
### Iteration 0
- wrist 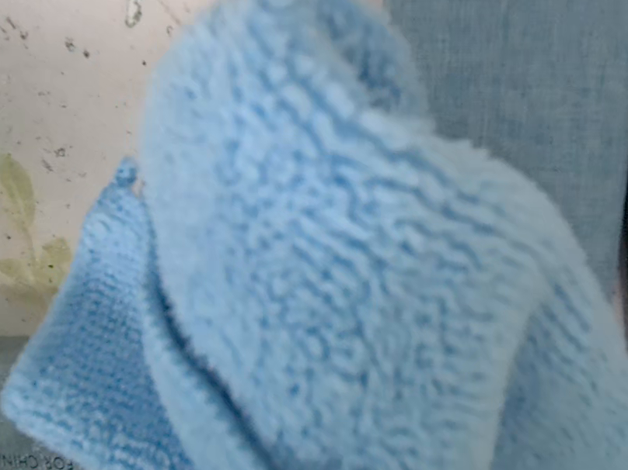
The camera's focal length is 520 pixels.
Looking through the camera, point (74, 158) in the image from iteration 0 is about 0.20 m away.

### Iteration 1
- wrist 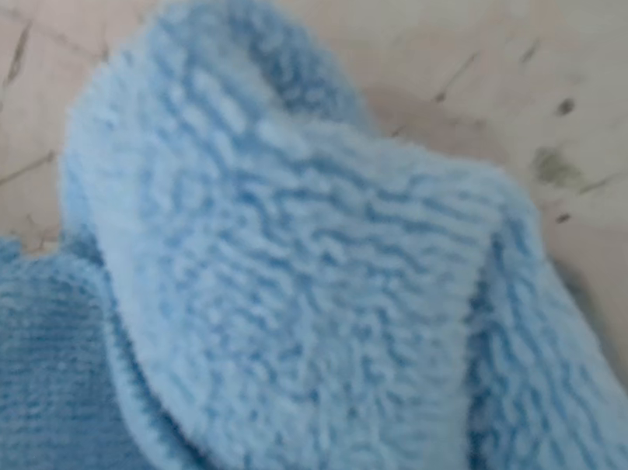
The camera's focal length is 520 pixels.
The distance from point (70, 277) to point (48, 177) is 0.09 m.
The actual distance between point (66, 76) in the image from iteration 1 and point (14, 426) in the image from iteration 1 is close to 0.09 m.
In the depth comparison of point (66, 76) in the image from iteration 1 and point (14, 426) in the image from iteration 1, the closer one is point (14, 426) in the image from iteration 1.
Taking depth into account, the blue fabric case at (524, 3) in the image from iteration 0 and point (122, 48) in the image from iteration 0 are 0.13 m apart.
